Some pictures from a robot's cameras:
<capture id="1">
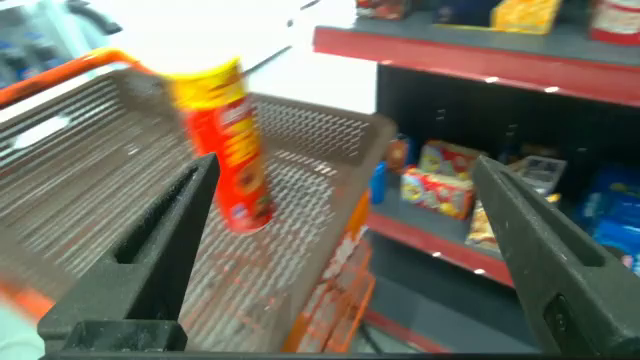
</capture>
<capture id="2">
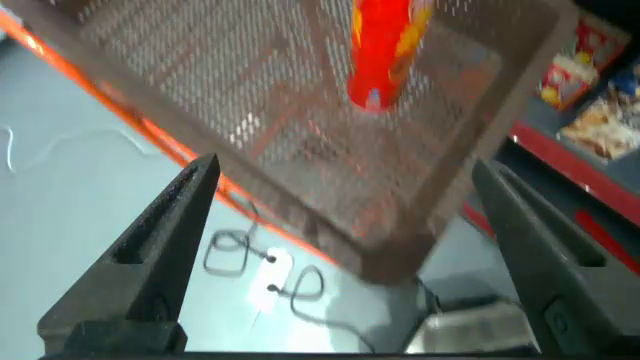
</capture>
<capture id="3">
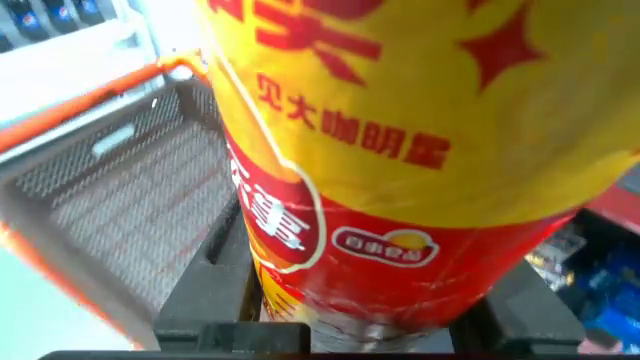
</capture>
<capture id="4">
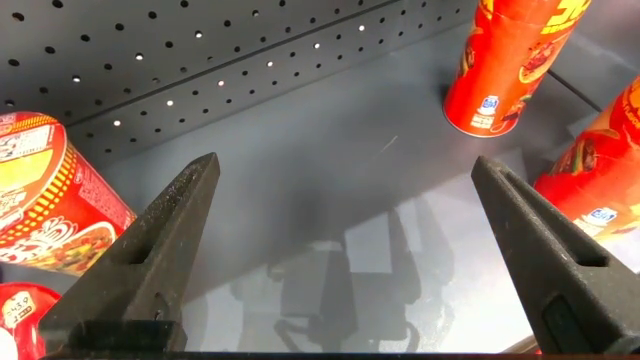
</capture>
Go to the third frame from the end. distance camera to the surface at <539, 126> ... 658 mm
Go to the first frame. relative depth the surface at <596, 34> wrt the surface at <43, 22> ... -857 mm
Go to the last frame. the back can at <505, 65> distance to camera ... 231 mm
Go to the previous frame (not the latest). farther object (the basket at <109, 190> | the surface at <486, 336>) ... The basket at <109, 190>
